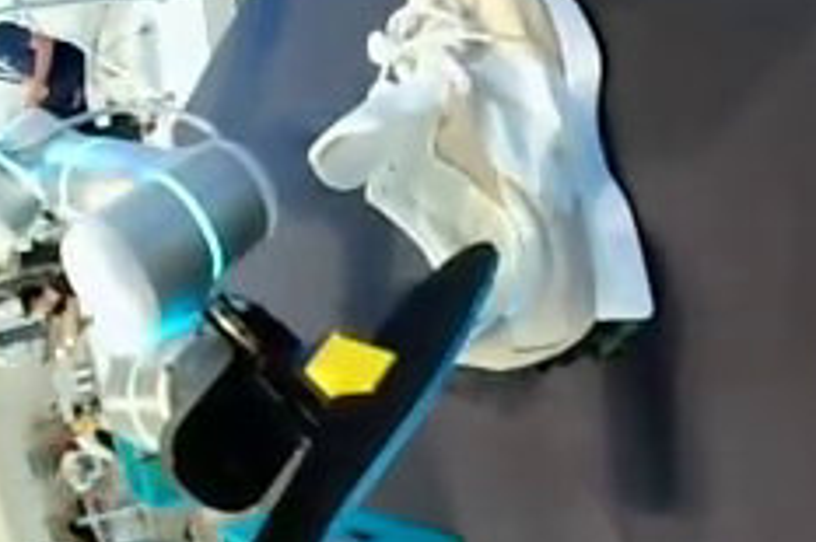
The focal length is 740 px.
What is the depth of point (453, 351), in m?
0.31
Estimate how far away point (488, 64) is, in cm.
39.5
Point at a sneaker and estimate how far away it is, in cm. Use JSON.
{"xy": [488, 127], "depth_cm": 37.8}
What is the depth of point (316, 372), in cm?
35.8
